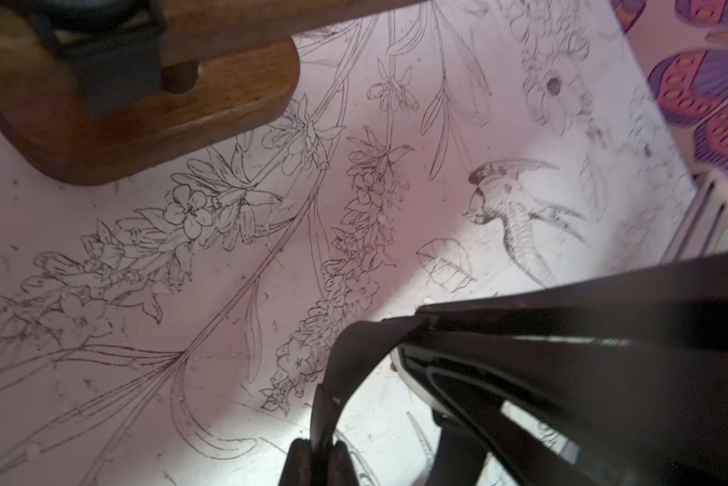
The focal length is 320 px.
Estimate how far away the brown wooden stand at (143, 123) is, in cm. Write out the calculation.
Real size ≈ 11.5 cm
Edge pixels: (21, 154), (295, 86)
Size in the image = √((295 - 21)² + (154 - 86)²) = 282 px
Distance from the camera = focal length · real size / size in the image = 320 · 11.5 / 282 = 13.0 cm
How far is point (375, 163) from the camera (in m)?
0.20
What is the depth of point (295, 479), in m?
0.08
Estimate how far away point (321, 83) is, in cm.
18.7
